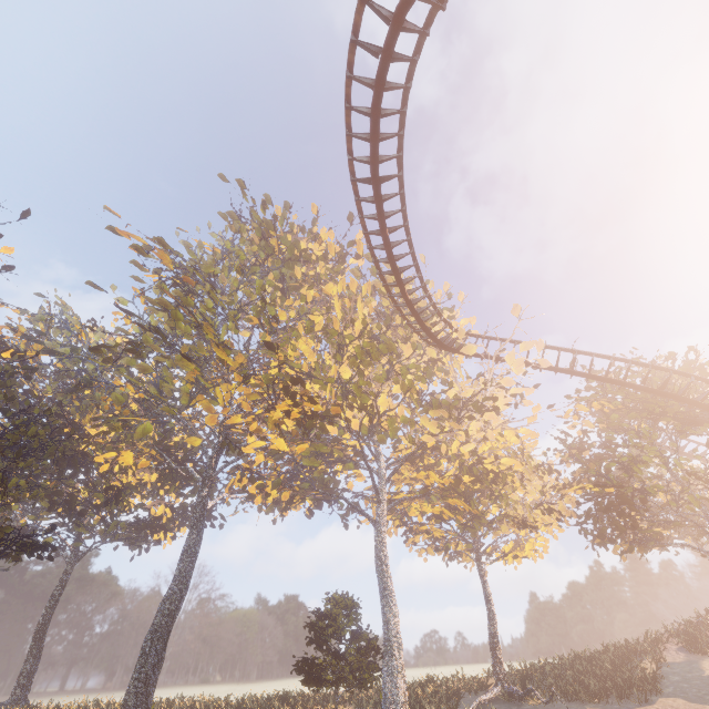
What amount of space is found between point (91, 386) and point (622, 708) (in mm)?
38978

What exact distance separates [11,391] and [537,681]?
1751 inches

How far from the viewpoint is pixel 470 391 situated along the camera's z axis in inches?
975

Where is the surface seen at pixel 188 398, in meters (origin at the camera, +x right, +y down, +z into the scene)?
(-10.50, 2.77, 22.47)

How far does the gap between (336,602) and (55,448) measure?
1923 centimetres

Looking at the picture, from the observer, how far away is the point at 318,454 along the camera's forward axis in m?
24.0

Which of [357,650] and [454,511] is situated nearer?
[357,650]

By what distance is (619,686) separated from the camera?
22312 millimetres

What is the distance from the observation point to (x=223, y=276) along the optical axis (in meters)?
30.7

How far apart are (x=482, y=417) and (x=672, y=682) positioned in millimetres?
19289

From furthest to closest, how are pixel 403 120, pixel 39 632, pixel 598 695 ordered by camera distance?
1. pixel 39 632
2. pixel 598 695
3. pixel 403 120

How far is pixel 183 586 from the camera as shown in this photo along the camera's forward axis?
21.4 meters

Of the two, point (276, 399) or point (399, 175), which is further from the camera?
point (276, 399)

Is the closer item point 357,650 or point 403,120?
point 403,120

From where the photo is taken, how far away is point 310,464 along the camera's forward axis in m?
24.6

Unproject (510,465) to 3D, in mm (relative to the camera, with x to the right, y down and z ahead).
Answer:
(11937, 8539, 27188)

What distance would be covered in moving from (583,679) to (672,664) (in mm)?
6898

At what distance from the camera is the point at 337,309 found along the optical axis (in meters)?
26.2

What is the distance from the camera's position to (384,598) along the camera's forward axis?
21562 mm

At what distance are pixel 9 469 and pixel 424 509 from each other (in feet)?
91.2

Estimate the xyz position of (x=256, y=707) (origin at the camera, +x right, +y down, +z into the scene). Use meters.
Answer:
(-6.37, 22.94, 23.05)

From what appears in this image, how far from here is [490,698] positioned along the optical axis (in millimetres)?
22812

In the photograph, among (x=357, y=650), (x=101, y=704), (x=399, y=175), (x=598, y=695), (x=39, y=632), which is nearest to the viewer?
(x=399, y=175)
